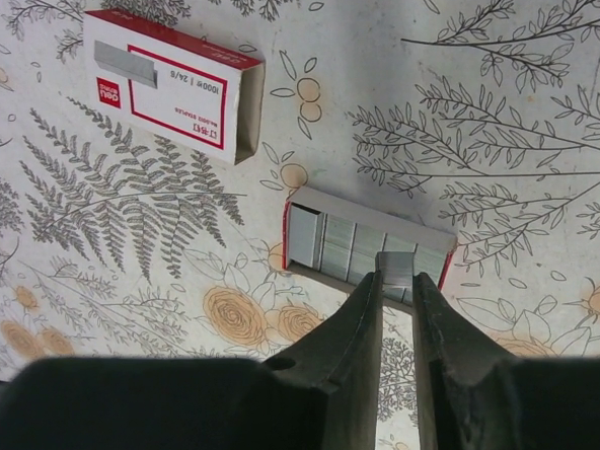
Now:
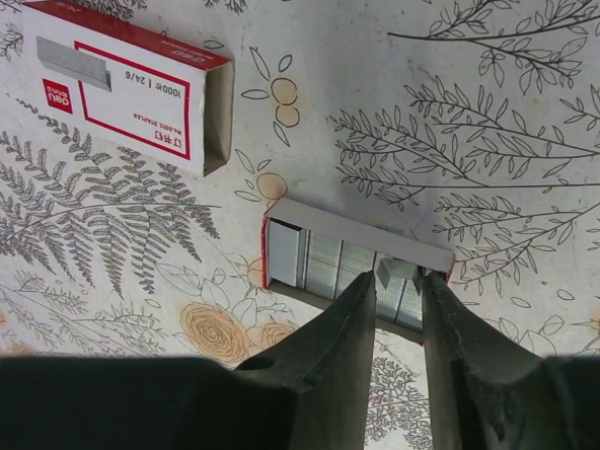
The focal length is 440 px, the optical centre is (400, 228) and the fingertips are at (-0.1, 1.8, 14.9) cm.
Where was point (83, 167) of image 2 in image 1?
[123, 159]
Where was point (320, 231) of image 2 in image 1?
[337, 215]
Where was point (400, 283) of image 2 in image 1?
[409, 264]
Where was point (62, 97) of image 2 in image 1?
[112, 94]
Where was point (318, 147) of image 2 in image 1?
[337, 139]
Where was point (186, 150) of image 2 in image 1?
[221, 141]
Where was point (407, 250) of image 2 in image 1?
[415, 234]
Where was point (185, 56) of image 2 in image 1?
[224, 57]
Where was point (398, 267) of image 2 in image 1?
[407, 249]
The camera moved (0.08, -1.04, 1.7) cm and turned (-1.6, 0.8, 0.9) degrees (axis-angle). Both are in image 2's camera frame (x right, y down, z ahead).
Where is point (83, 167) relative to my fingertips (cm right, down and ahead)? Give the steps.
In image 1: (123, 159)
Lens distortion: small
Without the rotation = (123, 159) rotated by (1.6, -0.8, -0.9) degrees = (112, 150)
Parallax in x = 112 - 83 = 29 px
Pixels from centre = 112 - 400 = -288 px
Depth = (focal length * move right - pixels from centre * move ahead) / parallax = (440 * 0.08 - (-288) * 1.7) / 29 = (35.2 - (-489.6)) / 29 = 524.8 / 29 = 18.1 cm
Right of the camera ~ -13.2 cm
Down from the camera ~ -2.6 cm
From the fingertips = (right, down, depth) - fingertips = (-13.2, -2.6, 18.1) - (-0.1, 1.8, 14.9) = (-13.1, -4.4, 3.2) cm
If I closed now, would that point be between the fingertips? no
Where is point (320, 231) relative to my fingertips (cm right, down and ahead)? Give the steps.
In image 1: (337, 215)
Lens distortion: small
Without the rotation = (337, 215) rotated by (1.6, -0.8, -0.9) degrees = (330, 204)
Parallax in y = 204 - 231 = -27 px
Pixels from centre = 204 - 228 = -24 px
Depth = (focal length * move down - pixels from centre * move ahead) / parallax = (440 * (-1.04) - (-24) * 1.7) / (-27) = (-457.6 - (-40.8)) / (-27) = -416.8 / (-27) = 15.4 cm
Right of the camera = (x - centre x) * depth / focal length = (320 - 400) * 15.4 / 440 = -2.8 cm
Down from the camera = (y - centre y) * depth / focal length = (231 - 228) * 15.4 / 440 = 0.1 cm
From the fingertips = (right, down, depth) - fingertips = (-2.8, 0.1, 15.4) - (-0.1, 1.8, 14.9) = (-2.7, -1.7, 0.5) cm
If I closed now, would that point be between the fingertips? no
